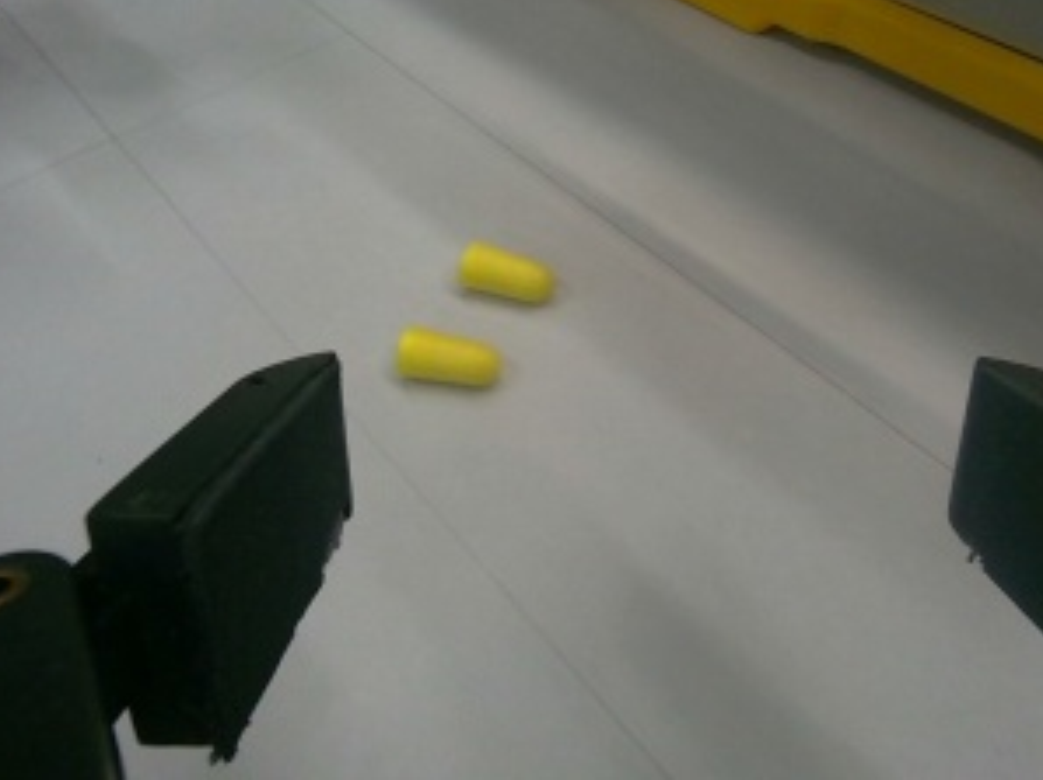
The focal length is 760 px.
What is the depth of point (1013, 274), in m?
0.208
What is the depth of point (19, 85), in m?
0.273
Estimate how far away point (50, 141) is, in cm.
25.5
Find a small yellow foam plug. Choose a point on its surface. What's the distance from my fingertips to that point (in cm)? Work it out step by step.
Where the fingertips would meet: pixel (639, 403), depth ~ 11.2 cm
Small yellow foam plug: pixel (442, 358), depth ~ 18.4 cm
Forward = object depth - fingertip depth = 18.4 - 11.2 = 7.2 cm
Right of the fingertips ~ -4.2 cm
Down from the fingertips ~ -0.7 cm
Distance = sqrt(forward**2 + right**2 + down**2) = sqrt(7.2**2 + (-4.2)**2 + (-0.7)**2) = 8.4 cm
